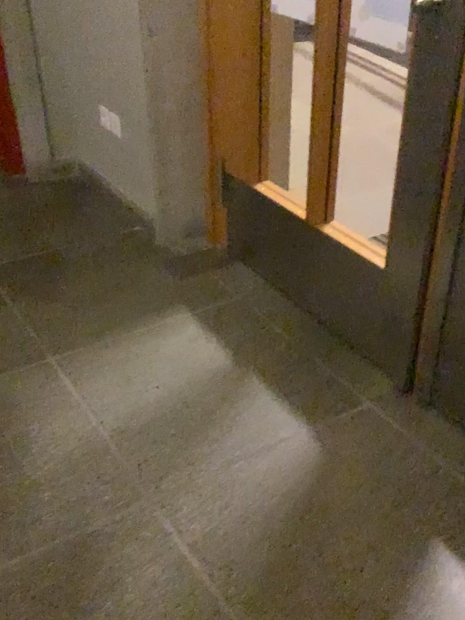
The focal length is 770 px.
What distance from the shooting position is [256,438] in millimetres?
2012

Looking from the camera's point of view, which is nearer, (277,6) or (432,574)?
(432,574)

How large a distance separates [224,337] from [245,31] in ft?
3.05

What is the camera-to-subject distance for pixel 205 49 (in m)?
2.54

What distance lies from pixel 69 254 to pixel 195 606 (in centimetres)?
166

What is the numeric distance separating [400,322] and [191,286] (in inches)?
34.2

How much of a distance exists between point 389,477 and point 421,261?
553mm

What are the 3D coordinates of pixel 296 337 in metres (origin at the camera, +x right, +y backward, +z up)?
(0.20, -2.41, -0.09)

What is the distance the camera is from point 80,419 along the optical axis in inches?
81.9

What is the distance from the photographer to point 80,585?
162cm

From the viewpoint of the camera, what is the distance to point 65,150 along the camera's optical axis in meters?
3.59

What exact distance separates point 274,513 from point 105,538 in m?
0.39

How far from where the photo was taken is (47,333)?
245 centimetres

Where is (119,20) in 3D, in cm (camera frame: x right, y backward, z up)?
(-39, -269, 99)

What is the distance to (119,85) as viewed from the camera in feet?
9.46

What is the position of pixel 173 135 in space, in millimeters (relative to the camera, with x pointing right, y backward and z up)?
(-210, -2782, 622)

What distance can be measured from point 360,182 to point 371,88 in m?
0.88

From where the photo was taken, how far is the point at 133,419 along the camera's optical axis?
2075 millimetres

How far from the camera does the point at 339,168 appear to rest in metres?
3.72
